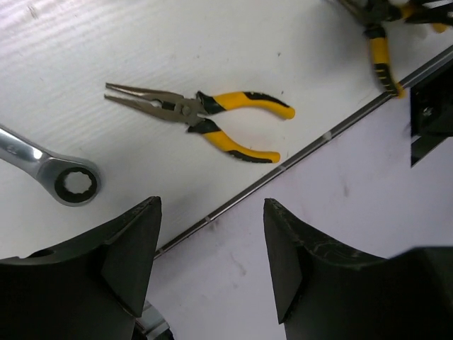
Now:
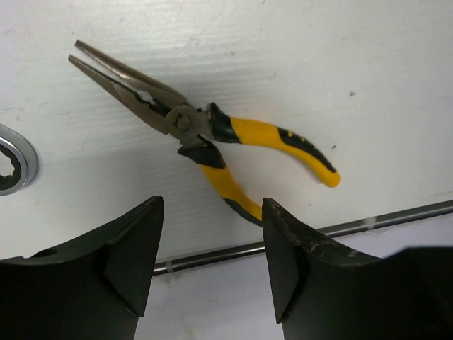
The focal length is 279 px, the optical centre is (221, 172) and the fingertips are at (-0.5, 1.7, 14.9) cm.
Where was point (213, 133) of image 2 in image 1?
[206, 110]
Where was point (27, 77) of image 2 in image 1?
[79, 118]
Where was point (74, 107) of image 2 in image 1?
[114, 127]
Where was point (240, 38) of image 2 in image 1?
[199, 46]
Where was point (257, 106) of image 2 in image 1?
[224, 83]
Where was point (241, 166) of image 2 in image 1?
[231, 125]
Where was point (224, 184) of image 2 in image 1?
[223, 142]
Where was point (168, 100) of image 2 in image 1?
[171, 99]
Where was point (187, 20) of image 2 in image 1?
[164, 46]
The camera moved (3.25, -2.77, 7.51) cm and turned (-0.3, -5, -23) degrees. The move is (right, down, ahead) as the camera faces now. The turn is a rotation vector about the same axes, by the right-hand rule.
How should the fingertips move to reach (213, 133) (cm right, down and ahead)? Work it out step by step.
In image 1: (206, 110)
Lens distortion: small
Corrected for the turn = (206, 110) rotated by (0.3, 5, 23) degrees = (256, 112)
Disparity in x = 256 - 213 = 43 px
Pixels from centre = 256 - 221 = 35 px
Depth = (focal length · move right - pixels from centre · move ahead) / disparity = (279 · 3.25 - 35 · 7.51) / 43 = (906.75 - 262.85) / 43 = 643.9 / 43 = 15.0 cm
Right of the camera = (x - centre x) · depth / focal length = (213 - 221) · 15.0 / 279 = -0.4 cm
Down from the camera = (y - centre y) · depth / focal length = (133 - 172) · 15.0 / 279 = -2.1 cm
Offset = (right, down, depth) - fingertips = (-0.4, -2.1, 15.0) - (-0.5, 1.7, 14.9) = (0.1, -3.8, 0.1) cm
Between the fingers? no
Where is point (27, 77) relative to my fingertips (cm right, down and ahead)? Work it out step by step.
In image 1: (79, 118)
Lens distortion: small
Corrected for the turn = (79, 118) rotated by (0.3, 5, 23) degrees = (139, 74)
Disparity in x = 139 - 27 = 112 px
Pixels from centre = 139 - 221 = -82 px
Depth = (focal length · move right - pixels from centre · move ahead) / disparity = (279 · 3.25 - (-82) · 7.51) / 112 = (906.75 - (-615.82)) / 112 = 1522.57 / 112 = 13.6 cm
Right of the camera ≈ -9.6 cm
Down from the camera ≈ -4.7 cm
Offset = (right, down, depth) - fingertips = (-9.6, -4.7, 13.6) - (-0.5, 1.7, 14.9) = (-9.1, -6.4, -1.3) cm
Between the fingers? no
